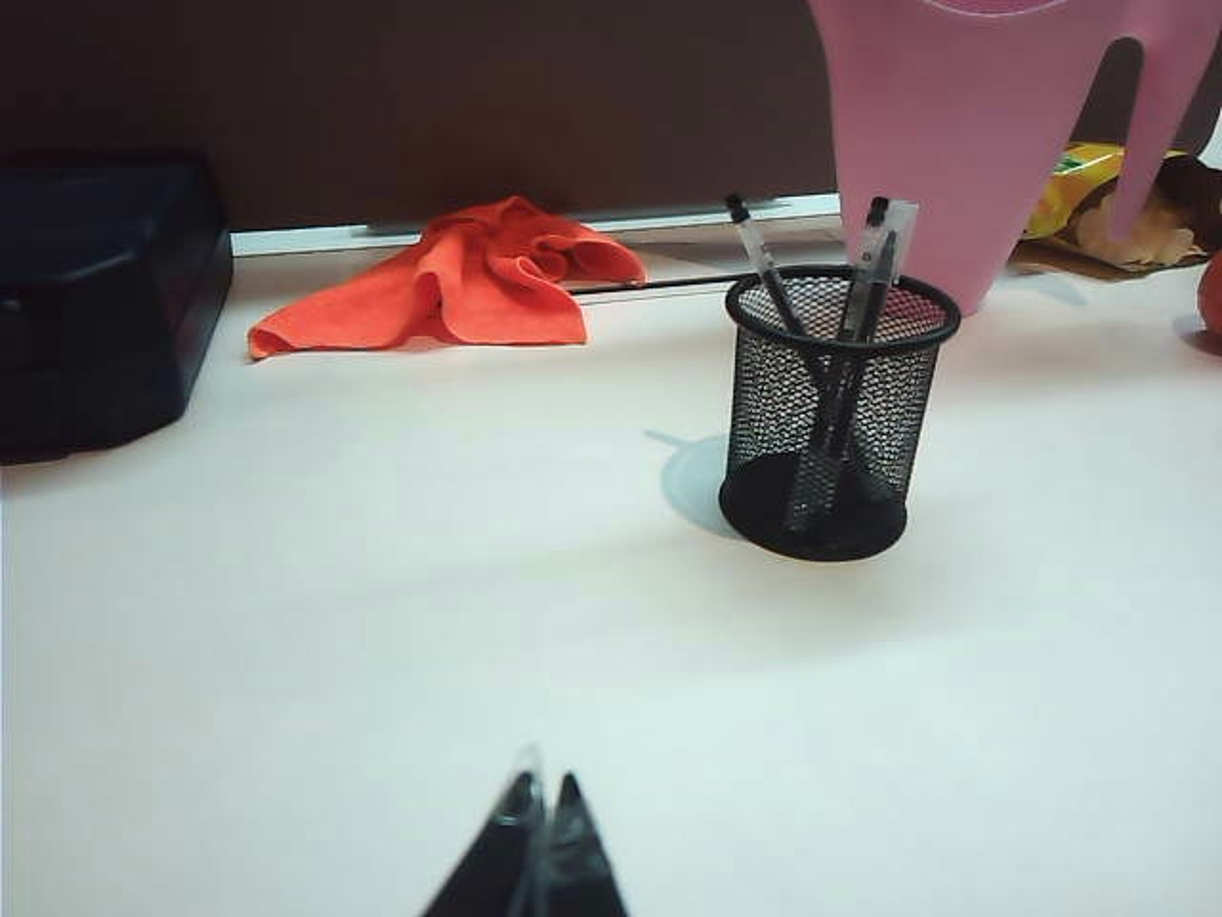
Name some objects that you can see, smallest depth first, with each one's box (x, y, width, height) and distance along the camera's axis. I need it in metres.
- black mesh pen holder: [720, 266, 240, 296]; 0.333 m
- black pen: [785, 197, 133, 334]; 0.337 m
- black pen: [726, 193, 78, 141]; 0.352 m
- black box: [0, 159, 233, 303]; 0.403 m
- pink plastic pitcher: [808, 0, 414, 313]; 0.493 m
- red cloth: [248, 197, 395, 162]; 0.606 m
- yellow snack bag: [1022, 143, 200, 128]; 0.676 m

